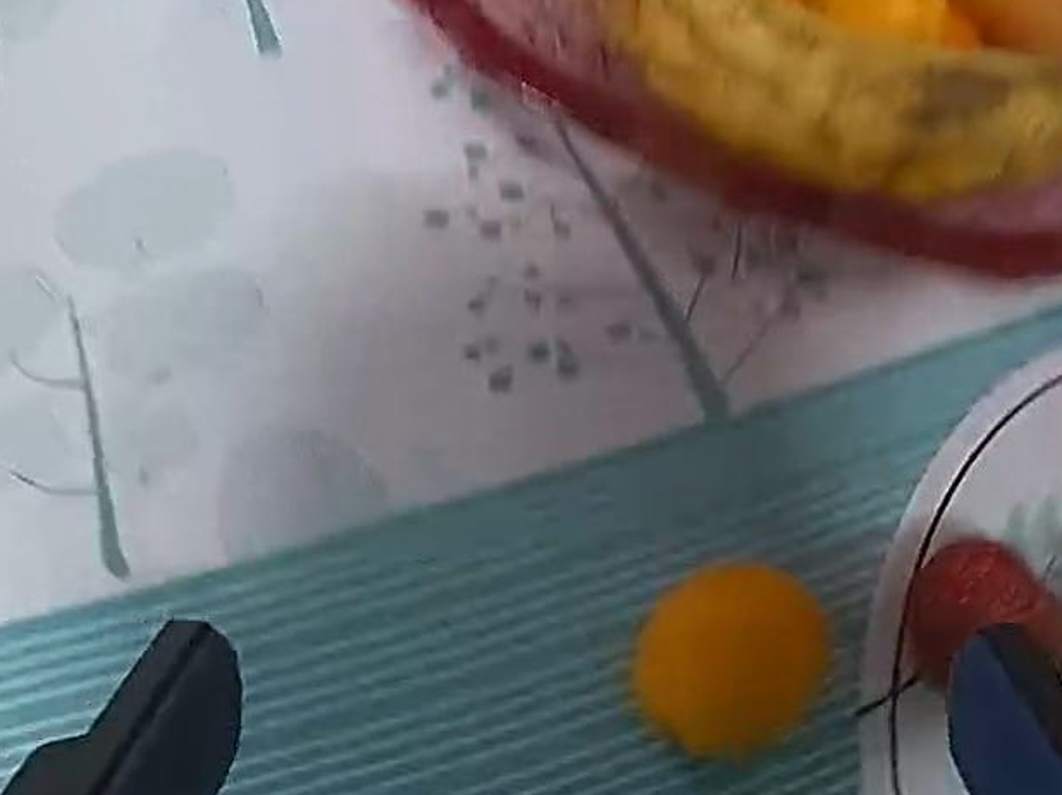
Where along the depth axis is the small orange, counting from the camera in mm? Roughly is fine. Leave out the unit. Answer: 168
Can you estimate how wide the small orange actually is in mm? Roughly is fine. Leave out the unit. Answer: 35
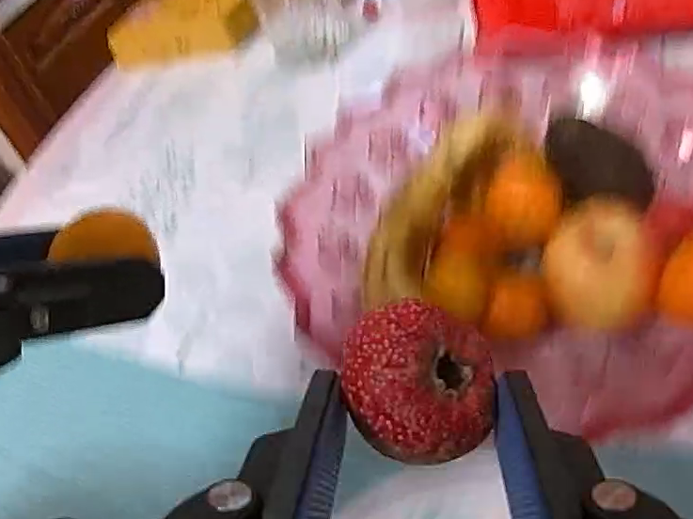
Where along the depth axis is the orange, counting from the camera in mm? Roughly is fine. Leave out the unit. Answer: 147
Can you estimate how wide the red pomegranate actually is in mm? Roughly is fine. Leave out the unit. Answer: 31
